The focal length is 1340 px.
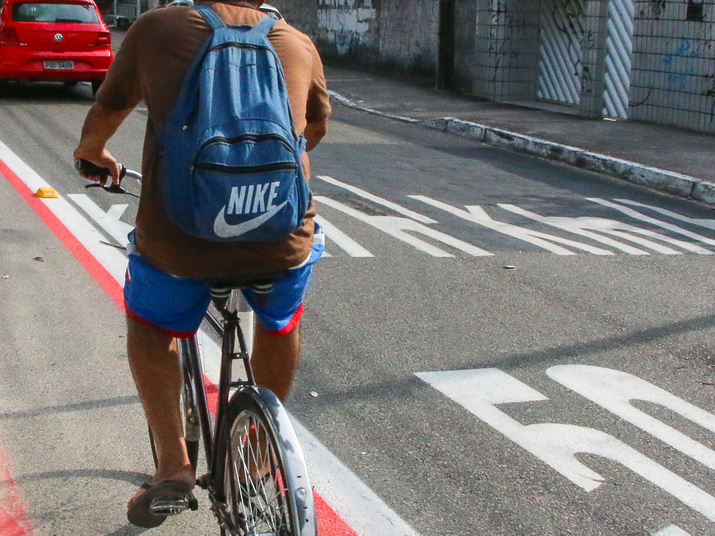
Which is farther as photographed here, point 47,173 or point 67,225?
point 47,173

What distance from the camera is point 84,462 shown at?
4950mm

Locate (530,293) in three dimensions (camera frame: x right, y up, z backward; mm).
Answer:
(1009, -148, -7974)

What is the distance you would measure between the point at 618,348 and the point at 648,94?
11.3 meters

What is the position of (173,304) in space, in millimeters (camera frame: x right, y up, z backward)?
(-496, -98, -3598)

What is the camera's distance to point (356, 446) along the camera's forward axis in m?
5.23

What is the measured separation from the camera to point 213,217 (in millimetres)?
3240

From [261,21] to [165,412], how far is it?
113cm

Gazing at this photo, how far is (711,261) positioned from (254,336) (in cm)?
598

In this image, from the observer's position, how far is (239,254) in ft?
11.4

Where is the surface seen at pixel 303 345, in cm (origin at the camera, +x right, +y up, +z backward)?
(-26, -38, -654)

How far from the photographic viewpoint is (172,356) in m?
3.74

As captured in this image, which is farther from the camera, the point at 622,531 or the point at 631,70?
the point at 631,70

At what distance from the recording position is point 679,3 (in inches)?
664

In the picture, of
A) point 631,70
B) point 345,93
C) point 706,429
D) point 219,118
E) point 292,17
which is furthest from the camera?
point 292,17

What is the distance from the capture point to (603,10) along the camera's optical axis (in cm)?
1855

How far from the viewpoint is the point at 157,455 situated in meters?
3.90

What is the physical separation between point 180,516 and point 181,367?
2.55 ft

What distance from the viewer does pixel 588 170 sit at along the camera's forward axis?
46.1 ft

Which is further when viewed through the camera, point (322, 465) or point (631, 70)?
point (631, 70)

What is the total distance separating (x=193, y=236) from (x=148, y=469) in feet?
5.68

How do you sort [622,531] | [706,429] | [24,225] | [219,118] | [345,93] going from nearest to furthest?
[219,118] → [622,531] → [706,429] → [24,225] → [345,93]

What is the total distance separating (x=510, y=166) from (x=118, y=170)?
1039cm
